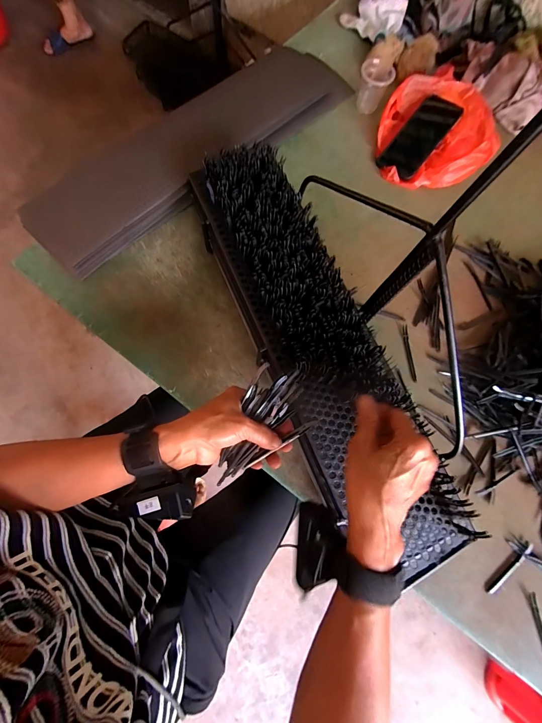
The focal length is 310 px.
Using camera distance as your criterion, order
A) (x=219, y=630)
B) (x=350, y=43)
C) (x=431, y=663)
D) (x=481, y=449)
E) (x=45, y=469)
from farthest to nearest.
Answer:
(x=431, y=663), (x=350, y=43), (x=481, y=449), (x=219, y=630), (x=45, y=469)

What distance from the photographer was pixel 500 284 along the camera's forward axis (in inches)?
21.45

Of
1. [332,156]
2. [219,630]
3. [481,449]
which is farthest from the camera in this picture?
[332,156]

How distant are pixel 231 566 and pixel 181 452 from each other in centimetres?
24.4

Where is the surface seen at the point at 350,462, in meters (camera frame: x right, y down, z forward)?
(0.070, 0.090, 0.273)

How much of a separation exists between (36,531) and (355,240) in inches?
23.48

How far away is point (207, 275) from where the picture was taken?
0.498 m

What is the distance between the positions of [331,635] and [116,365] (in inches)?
38.26

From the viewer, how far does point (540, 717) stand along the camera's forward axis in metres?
0.709

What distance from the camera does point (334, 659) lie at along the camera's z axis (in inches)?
9.35

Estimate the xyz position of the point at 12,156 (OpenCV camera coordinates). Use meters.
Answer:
(-0.901, -0.715, 1.078)

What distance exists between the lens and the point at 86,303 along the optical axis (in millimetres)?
468

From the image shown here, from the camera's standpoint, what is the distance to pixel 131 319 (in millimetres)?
467

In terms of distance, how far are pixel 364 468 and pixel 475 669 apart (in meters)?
1.056

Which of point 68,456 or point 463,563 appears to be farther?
point 463,563

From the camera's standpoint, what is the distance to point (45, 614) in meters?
0.219

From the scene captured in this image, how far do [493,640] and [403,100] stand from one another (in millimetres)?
900

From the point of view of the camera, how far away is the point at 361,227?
0.578 meters

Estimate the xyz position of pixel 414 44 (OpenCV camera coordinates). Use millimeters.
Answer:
(300, -663, 646)

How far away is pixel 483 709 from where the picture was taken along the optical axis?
2.642ft

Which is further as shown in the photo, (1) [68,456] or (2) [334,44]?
(2) [334,44]

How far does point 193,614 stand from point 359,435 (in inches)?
13.06
